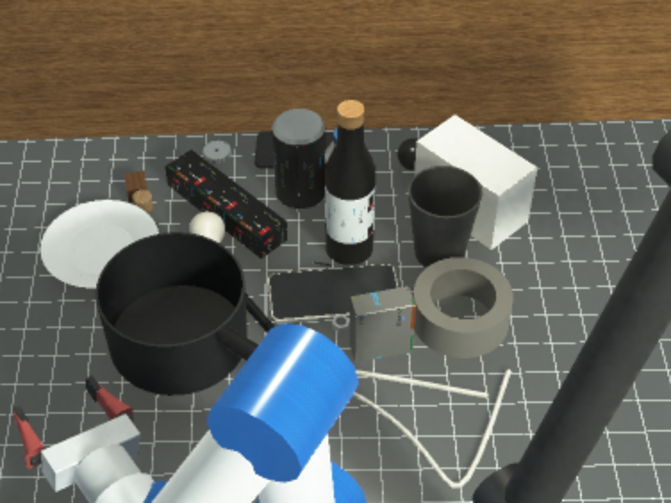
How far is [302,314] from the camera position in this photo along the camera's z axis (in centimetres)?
147.1

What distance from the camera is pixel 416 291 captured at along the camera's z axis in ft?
4.736

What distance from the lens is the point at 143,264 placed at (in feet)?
4.796

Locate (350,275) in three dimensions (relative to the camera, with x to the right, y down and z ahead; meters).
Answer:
(0.018, 0.029, 1.513)

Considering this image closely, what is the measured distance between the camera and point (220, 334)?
52.88 inches

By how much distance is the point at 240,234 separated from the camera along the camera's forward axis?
5.075ft

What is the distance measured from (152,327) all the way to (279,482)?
44.5cm

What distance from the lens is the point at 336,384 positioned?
3.353ft

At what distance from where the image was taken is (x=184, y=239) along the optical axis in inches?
56.98

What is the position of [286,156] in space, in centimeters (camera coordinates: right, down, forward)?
(-6.1, -11.8, 152.8)

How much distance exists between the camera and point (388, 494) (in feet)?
4.324

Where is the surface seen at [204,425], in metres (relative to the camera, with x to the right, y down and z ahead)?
(-0.147, 0.195, 1.375)

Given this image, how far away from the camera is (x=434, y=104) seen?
2.643 m
